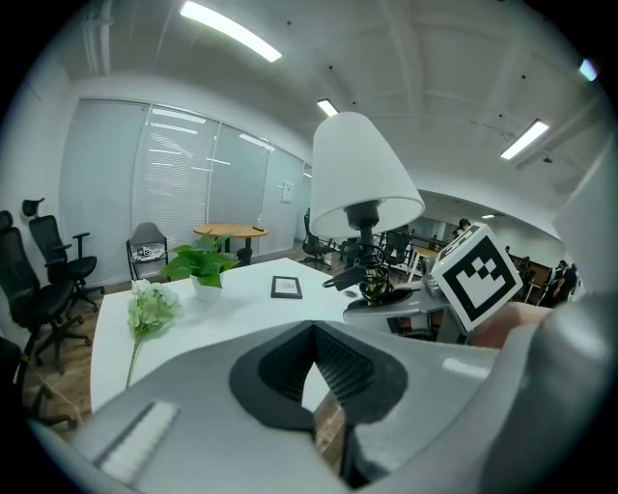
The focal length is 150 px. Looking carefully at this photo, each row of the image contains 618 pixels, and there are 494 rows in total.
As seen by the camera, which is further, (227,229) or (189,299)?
(227,229)

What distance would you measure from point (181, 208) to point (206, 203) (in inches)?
14.80

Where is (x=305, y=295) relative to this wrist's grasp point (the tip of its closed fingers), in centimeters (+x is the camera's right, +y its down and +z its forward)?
(-2.6, 12.5, 41.0)

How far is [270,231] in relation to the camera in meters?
3.056

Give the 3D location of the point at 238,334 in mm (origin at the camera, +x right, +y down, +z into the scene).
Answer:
(-172, 207, 295)

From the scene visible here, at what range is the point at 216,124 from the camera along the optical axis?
1.560 m

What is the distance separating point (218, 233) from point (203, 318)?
4.355ft

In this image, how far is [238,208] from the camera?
7.578ft

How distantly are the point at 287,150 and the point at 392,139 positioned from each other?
2.494 meters

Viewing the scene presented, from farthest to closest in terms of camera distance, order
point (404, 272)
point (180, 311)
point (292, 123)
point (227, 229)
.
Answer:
point (404, 272) → point (292, 123) → point (227, 229) → point (180, 311)

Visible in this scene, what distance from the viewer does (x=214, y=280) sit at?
33.2 centimetres

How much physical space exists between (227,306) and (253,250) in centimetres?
260.6

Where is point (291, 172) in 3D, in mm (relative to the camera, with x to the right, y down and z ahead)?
(-433, -1690, 3028)

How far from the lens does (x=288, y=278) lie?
611 mm

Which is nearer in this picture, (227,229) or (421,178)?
(227,229)

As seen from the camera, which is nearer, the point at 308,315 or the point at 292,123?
the point at 308,315

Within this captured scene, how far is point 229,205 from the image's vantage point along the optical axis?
2.163 meters

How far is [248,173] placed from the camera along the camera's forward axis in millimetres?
2263

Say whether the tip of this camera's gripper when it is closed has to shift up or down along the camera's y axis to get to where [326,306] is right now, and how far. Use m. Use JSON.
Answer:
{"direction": "down", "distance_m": 0.148}

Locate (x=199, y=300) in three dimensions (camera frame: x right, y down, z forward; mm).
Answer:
(-337, 162, 365)

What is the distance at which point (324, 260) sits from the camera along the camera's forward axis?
10.314 feet

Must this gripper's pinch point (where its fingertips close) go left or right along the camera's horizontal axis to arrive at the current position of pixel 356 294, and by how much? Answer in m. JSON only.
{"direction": "right", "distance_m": 0.184}

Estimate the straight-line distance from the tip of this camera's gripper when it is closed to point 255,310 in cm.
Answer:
35.5

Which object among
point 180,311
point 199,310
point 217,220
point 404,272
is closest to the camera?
point 180,311

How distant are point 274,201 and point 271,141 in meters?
1.199

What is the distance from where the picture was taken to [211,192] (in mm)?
1874

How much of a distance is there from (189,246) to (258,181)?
2.533 m
